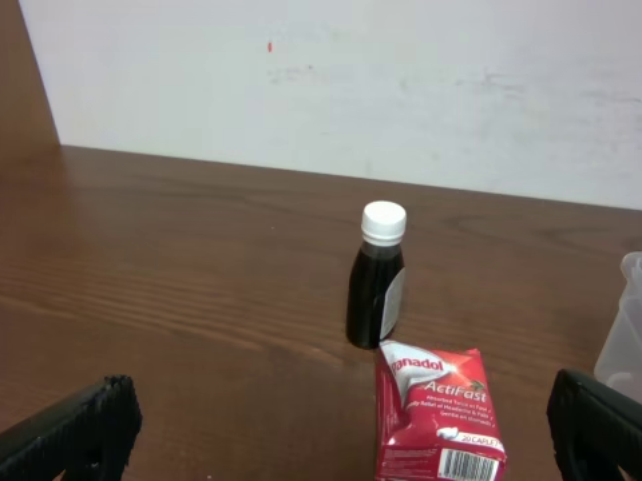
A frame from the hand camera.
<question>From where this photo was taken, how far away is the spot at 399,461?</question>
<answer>Roughly 9.5 inches.</answer>
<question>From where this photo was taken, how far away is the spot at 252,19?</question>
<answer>Roughly 21.6 inches.</answer>
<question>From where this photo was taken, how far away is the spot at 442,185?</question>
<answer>Roughly 23.8 inches.</answer>
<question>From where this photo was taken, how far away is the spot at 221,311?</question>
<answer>Roughly 14.7 inches.</answer>
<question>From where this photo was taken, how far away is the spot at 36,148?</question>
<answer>Roughly 26.6 inches.</answer>
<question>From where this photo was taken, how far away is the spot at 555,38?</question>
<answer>Roughly 19.1 inches.</answer>
